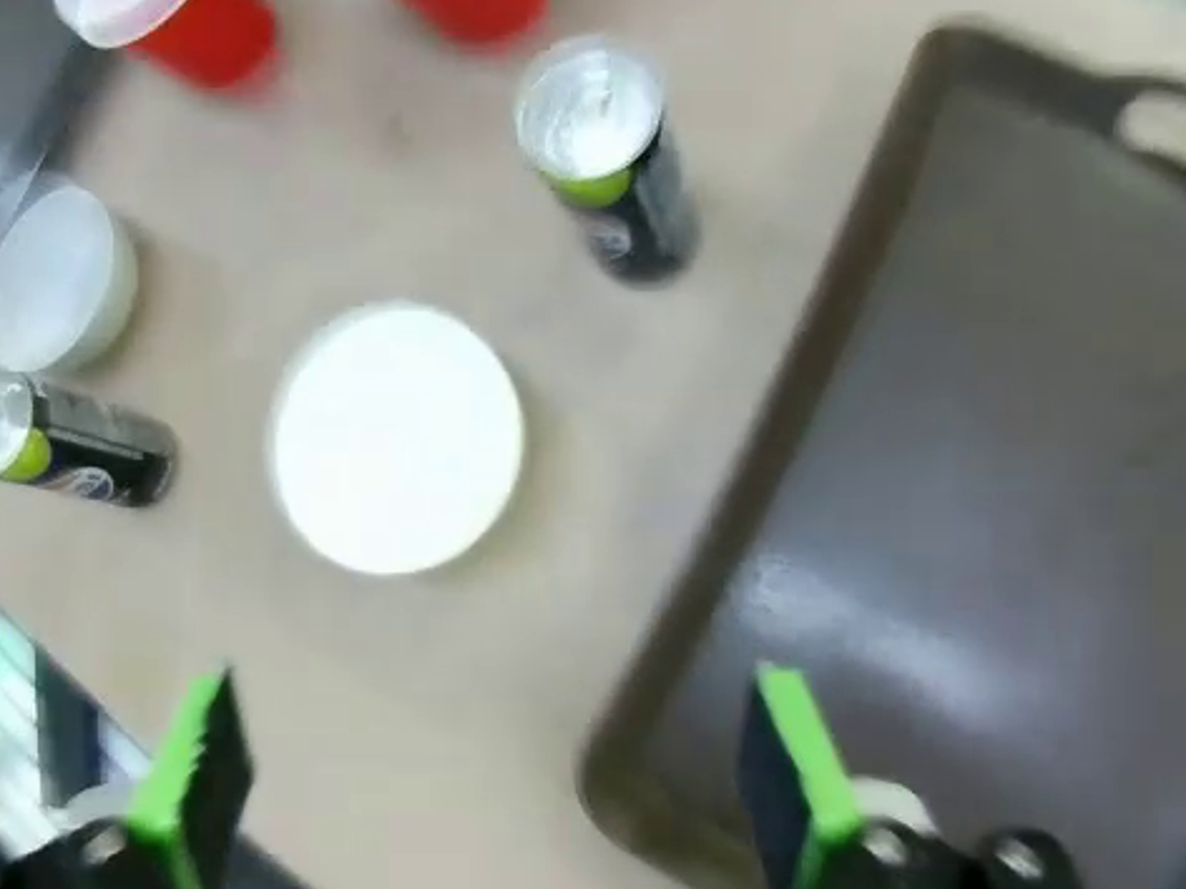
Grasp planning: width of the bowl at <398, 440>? 4.6 inches
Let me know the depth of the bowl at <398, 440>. 15.4 inches
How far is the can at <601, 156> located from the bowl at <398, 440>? 6.2 inches
